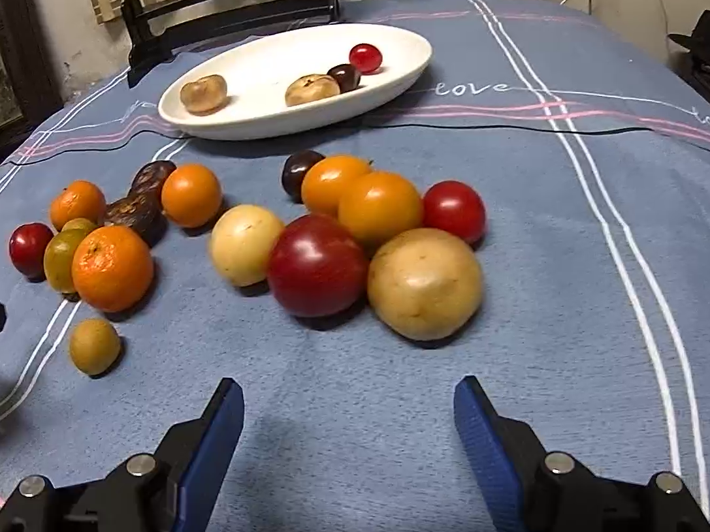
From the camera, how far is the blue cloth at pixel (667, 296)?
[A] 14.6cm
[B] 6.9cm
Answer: A
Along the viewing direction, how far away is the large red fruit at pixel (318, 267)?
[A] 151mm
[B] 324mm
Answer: A
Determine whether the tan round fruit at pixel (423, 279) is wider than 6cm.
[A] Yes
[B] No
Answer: B
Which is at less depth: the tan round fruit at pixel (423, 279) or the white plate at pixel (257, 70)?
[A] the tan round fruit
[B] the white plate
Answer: A
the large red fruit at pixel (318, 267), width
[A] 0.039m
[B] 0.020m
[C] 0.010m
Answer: A
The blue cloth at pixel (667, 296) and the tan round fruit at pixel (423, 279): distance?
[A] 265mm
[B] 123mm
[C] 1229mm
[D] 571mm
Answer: B
